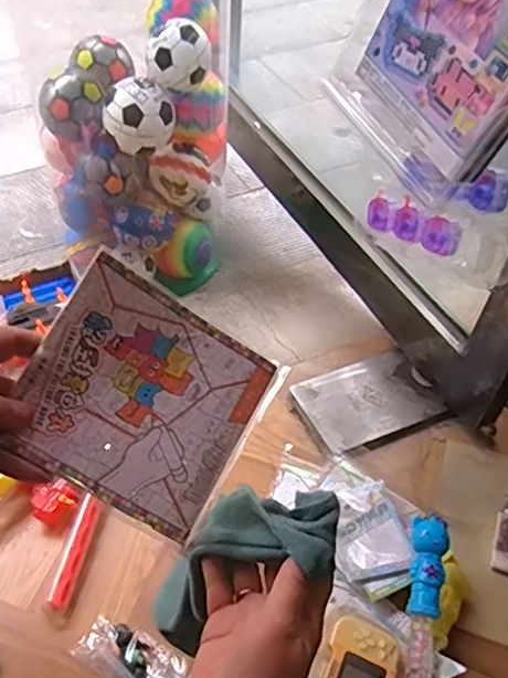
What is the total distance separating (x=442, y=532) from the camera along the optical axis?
27.31 inches

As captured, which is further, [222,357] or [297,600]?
[222,357]

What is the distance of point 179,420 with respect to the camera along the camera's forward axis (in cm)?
40.8

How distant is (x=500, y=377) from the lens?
2.626 feet

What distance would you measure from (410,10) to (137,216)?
59.3 cm

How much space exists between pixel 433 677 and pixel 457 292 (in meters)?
0.666

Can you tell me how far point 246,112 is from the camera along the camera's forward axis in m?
1.221

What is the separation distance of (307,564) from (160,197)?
819 mm

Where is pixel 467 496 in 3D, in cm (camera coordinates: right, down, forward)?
(28.7, 21.6, 85.5)

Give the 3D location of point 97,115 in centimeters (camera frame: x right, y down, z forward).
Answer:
(-23.9, -33.4, 97.0)

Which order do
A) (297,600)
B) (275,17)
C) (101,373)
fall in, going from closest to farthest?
(297,600) < (101,373) < (275,17)

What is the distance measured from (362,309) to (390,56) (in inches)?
20.85

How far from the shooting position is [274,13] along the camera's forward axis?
2.025 metres

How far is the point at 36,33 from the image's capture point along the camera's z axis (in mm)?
1943

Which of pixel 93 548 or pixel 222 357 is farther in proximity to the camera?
pixel 93 548

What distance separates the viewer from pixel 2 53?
1841 mm

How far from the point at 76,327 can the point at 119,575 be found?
0.447 metres

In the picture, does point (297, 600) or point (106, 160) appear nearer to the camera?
point (297, 600)

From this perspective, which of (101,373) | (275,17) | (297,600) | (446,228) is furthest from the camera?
(275,17)

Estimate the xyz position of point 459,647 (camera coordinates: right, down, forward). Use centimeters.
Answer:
(23.2, 35.0, 69.6)

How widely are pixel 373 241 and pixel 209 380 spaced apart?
1.892 ft

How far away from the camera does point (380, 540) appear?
0.745m

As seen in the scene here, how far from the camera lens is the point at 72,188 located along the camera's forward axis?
3.609 ft
